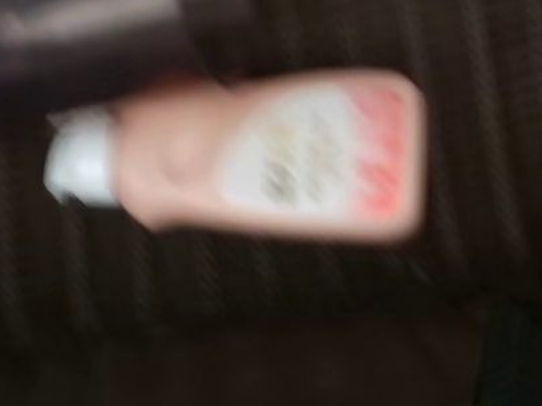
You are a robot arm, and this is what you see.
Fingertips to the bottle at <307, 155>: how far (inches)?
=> 4.7
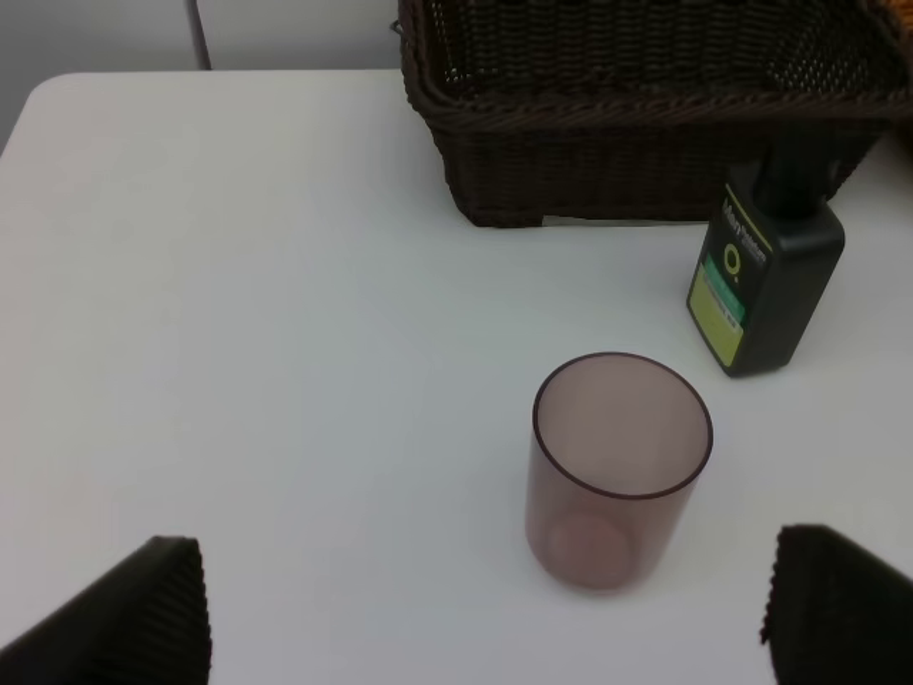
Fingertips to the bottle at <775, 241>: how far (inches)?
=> 12.2
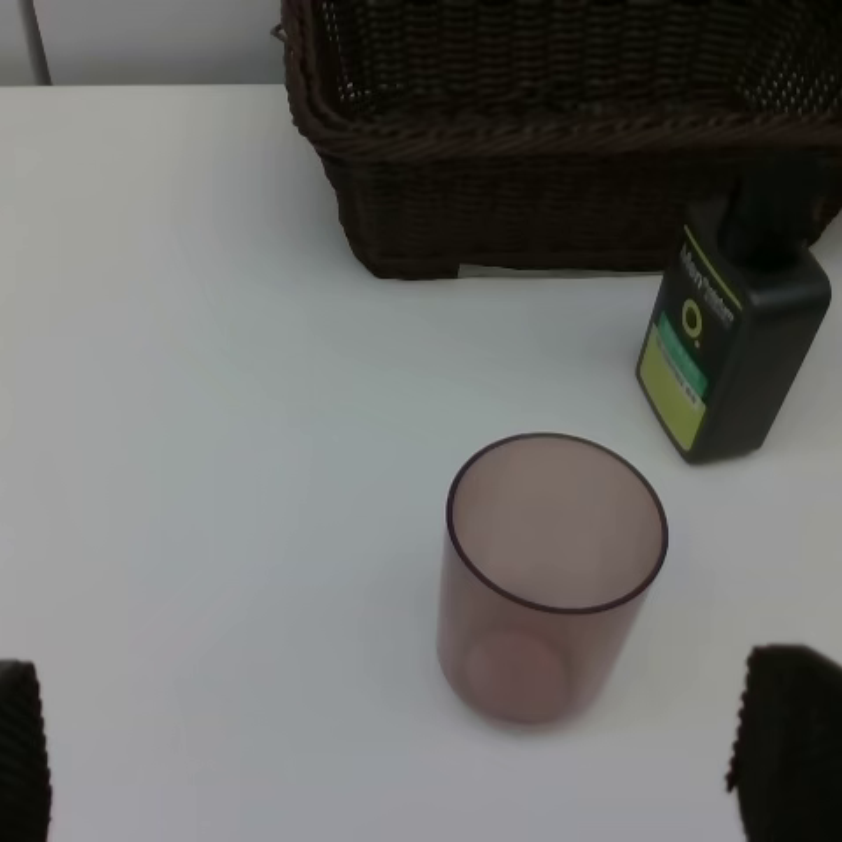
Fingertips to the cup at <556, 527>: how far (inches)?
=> 10.4
